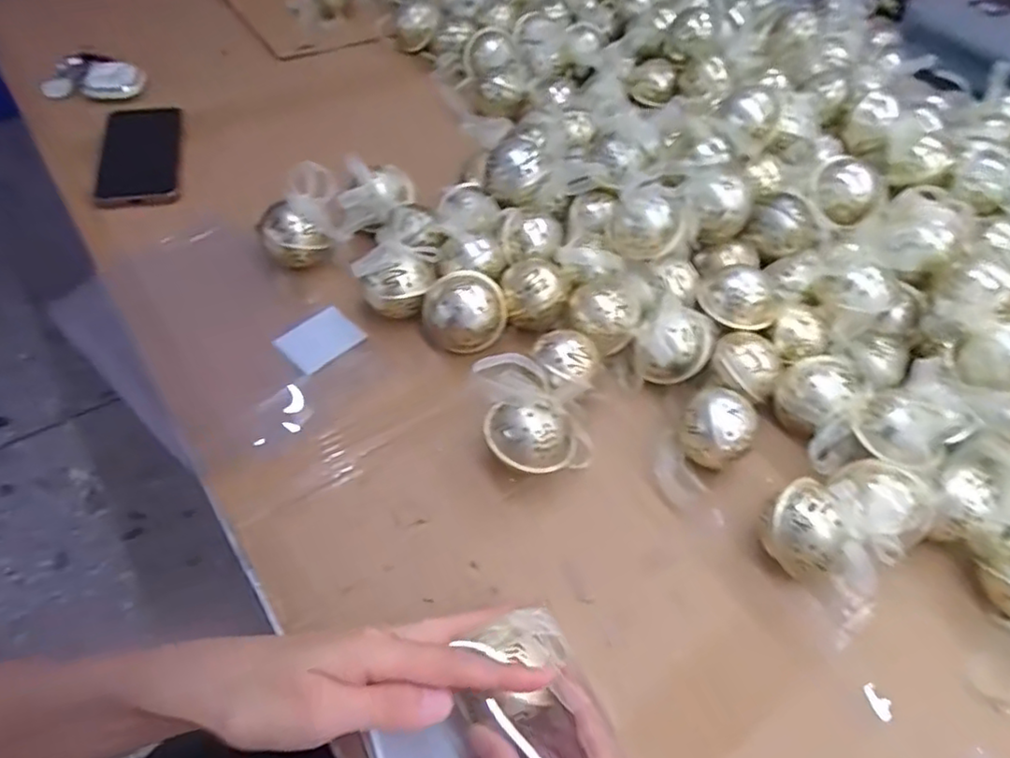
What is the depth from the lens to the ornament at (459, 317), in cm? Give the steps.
Edges: (421, 312), (507, 312)
Real size across the view ≈ 6.6 cm
Apparent size = 507 − 421 = 86 px
Focal length ≈ 640 px
Depth = focal length × real size ÷ apparent size = 640 × 6.6 ÷ 86 = 49.1 cm
